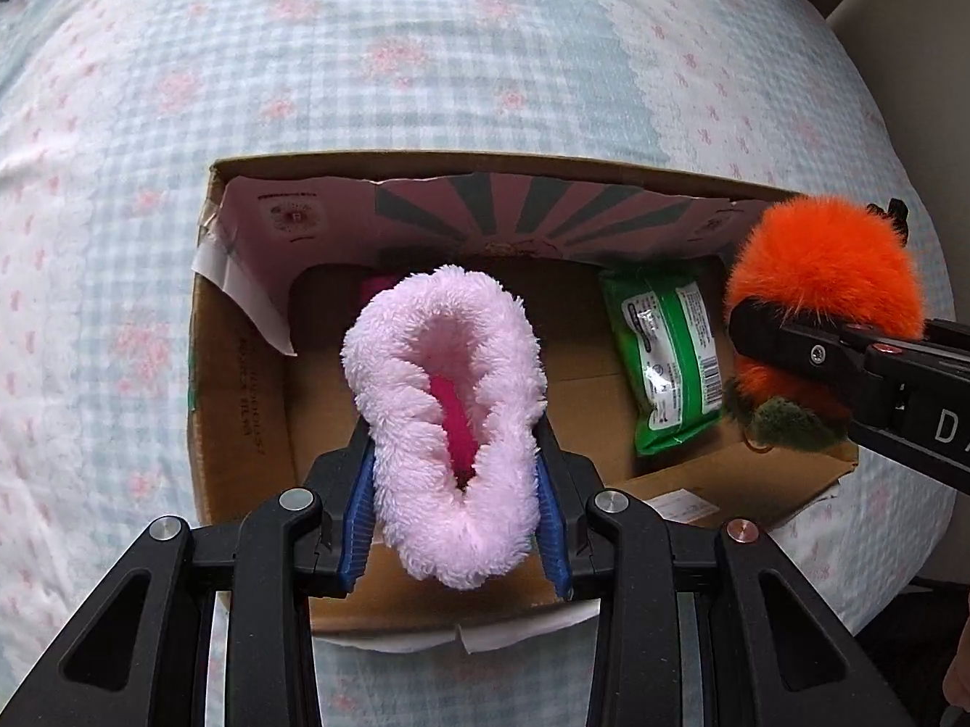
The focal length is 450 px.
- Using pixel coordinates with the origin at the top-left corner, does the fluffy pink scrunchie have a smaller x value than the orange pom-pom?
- yes
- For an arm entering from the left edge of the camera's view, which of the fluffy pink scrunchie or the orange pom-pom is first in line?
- the fluffy pink scrunchie
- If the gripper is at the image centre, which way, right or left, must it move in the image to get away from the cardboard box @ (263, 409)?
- right
